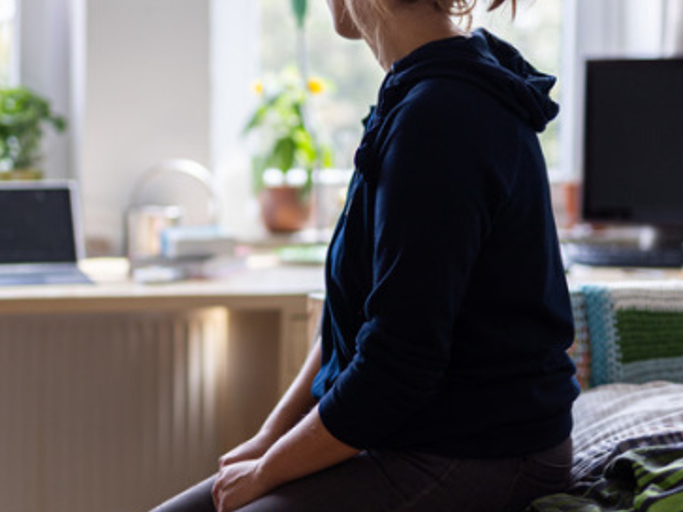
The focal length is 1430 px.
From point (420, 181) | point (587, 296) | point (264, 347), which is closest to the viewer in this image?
point (420, 181)

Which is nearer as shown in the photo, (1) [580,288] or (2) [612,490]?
(2) [612,490]

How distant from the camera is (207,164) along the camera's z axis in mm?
3229

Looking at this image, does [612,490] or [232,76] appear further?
[232,76]

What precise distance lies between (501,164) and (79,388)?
1804 mm

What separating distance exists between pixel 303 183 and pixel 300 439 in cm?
182

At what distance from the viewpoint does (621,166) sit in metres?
3.31

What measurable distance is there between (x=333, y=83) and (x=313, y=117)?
0.43 feet

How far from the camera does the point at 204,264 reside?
9.19 ft

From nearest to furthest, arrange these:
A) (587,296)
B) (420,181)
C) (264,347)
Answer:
(420,181) < (587,296) < (264,347)

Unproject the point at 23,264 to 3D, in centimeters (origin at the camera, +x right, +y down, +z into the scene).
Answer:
(-63, 2, 282)

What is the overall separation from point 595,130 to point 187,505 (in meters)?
1.75

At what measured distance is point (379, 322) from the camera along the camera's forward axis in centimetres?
150

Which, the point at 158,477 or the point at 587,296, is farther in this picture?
the point at 158,477

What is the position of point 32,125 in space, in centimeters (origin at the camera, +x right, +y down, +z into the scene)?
(-69, -29, 315)

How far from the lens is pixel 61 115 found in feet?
11.0

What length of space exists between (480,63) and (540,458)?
45 centimetres

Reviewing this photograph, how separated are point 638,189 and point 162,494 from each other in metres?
1.29

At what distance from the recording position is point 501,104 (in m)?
1.57

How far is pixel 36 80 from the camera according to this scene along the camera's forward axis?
3331 millimetres

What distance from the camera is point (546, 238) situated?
1602mm

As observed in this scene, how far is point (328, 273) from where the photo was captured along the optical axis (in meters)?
1.68

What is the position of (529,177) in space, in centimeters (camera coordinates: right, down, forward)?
(21, -9, 158)
